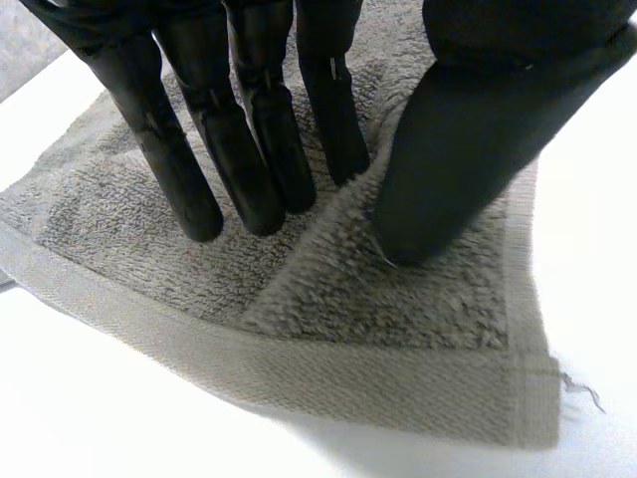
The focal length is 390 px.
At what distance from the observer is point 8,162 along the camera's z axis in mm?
395

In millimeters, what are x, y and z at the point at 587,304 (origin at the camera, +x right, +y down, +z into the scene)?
(83, 19, 119)

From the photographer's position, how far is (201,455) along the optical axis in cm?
12.3

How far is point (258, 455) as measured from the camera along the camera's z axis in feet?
0.390

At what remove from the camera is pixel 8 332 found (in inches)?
7.08

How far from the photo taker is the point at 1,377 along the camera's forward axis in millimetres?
163

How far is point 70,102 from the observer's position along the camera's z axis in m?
0.462

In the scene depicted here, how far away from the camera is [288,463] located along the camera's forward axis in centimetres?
11.6

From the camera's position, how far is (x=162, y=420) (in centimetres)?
13.3

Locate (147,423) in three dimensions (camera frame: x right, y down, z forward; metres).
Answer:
(-0.059, 0.062, 0.133)

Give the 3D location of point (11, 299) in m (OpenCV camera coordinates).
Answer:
(-0.152, 0.028, 0.191)

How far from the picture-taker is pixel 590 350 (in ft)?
0.366
